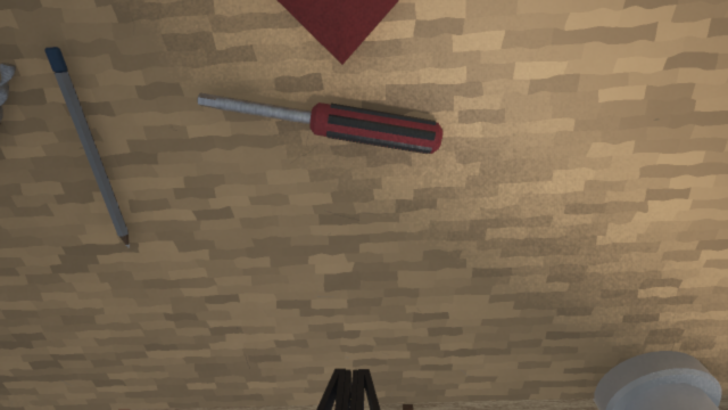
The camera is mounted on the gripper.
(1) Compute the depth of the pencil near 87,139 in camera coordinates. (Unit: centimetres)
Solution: Its depth is about 22.7 cm.
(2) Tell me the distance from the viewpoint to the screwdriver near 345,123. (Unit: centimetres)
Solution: 20.7 cm from the camera.
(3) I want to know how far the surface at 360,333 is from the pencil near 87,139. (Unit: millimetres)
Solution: About 228 mm apart.
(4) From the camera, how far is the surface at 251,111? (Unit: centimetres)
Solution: About 21.1 cm from the camera.
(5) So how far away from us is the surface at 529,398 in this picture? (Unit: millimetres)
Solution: Depth: 337 mm.
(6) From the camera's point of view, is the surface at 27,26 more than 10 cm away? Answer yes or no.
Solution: Yes.
